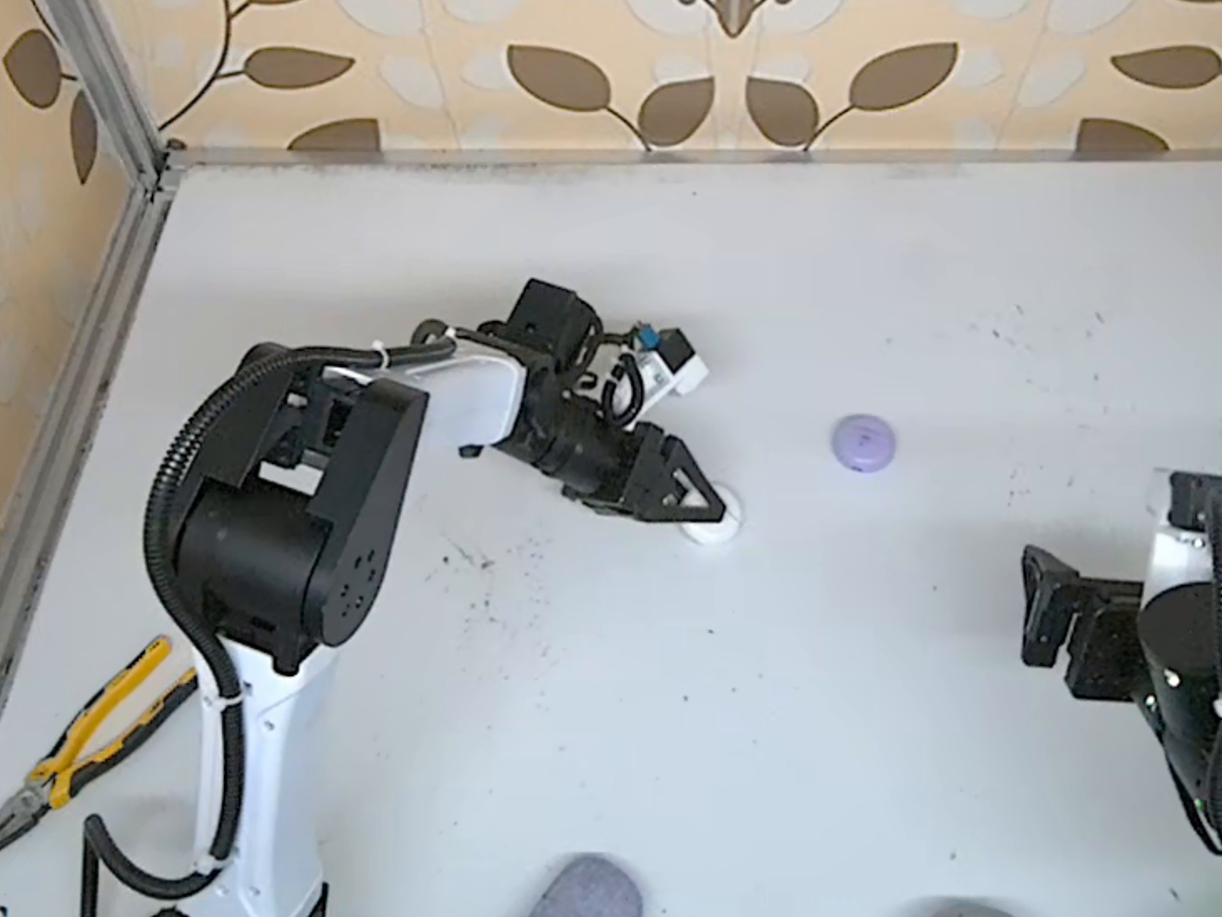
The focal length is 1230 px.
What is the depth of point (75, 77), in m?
1.156
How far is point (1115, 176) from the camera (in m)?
1.218
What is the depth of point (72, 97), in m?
1.156
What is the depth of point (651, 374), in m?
0.941
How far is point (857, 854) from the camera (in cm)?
82.0
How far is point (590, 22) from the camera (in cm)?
113.8
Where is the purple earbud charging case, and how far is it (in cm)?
(863, 443), 100.0 cm
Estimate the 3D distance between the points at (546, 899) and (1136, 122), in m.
0.908
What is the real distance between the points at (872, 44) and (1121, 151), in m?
0.296
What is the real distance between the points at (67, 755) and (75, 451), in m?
0.280
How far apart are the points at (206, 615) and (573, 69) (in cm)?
71.2
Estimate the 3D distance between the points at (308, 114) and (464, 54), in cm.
19.0
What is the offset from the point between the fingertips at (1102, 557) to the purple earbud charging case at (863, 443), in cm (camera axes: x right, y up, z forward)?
-11.8, 4.6, 20.9
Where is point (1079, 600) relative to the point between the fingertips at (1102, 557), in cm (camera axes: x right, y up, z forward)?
-4.4, -0.6, -8.4
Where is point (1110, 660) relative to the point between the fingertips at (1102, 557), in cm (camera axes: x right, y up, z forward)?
-2.8, -3.9, -9.1
